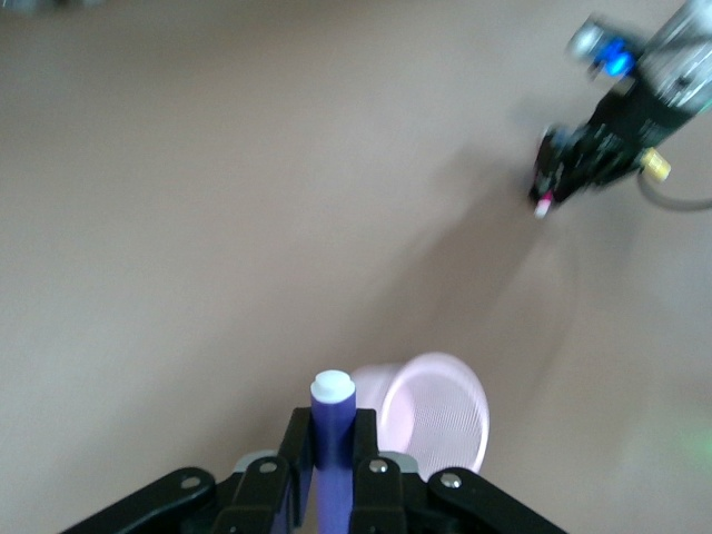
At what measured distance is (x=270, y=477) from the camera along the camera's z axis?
113mm

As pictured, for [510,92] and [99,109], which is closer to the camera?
[99,109]

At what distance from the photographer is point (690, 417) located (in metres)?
0.573

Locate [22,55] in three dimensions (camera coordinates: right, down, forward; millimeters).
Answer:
(-251, -161, 319)

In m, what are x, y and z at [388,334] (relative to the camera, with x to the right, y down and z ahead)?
(0.027, 0.058, 0.399)

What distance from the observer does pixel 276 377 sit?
0.341 meters

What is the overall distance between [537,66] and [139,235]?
0.577 metres

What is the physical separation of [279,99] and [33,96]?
19.2cm

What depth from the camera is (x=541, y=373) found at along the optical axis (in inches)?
18.64

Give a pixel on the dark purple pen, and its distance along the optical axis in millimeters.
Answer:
(332,446), 146 millimeters

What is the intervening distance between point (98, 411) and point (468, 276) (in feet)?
1.151

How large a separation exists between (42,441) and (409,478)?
0.851ft

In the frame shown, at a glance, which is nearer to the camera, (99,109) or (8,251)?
(8,251)

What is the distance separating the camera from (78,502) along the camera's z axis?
0.870 feet

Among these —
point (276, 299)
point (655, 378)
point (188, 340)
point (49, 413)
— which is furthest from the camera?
point (655, 378)

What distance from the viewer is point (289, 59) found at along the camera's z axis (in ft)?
1.392

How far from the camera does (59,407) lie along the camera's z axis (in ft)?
0.895

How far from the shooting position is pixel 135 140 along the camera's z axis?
339mm
